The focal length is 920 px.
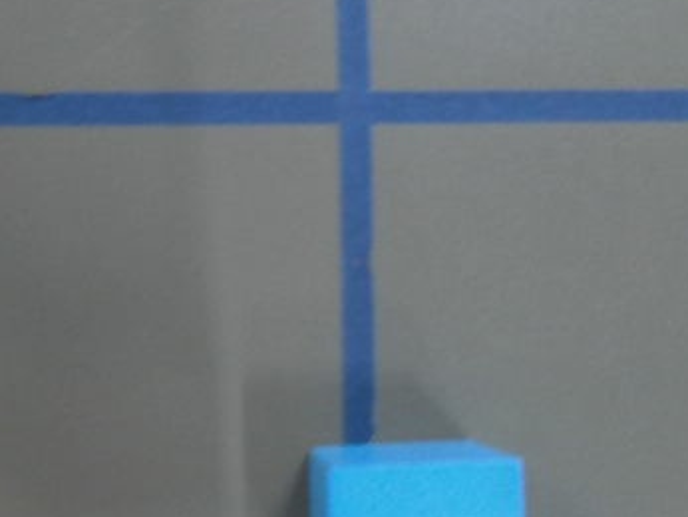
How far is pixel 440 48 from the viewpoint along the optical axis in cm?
29.4

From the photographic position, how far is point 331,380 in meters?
0.279

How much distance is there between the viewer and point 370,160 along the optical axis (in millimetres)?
288

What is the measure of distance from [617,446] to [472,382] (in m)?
0.050

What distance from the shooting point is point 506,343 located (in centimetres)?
28.8

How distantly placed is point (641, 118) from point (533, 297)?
6.6 centimetres

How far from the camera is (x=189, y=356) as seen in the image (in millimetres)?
274

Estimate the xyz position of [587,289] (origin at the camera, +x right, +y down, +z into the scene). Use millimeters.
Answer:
(76, 10, 293)

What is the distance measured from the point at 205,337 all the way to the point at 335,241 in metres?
0.049

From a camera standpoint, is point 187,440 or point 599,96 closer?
point 187,440

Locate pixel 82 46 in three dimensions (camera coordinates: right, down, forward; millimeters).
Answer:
(-78, -63, 279)

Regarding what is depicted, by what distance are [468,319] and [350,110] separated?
7.4 cm

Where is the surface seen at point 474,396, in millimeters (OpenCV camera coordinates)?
(40, 43, 285)

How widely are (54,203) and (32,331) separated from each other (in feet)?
0.126

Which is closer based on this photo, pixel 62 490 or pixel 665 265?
pixel 62 490

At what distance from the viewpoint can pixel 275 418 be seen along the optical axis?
0.276 metres

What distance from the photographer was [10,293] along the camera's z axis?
10.60 inches

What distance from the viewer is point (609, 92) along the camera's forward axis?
0.983 ft

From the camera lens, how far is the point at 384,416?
0.920 ft
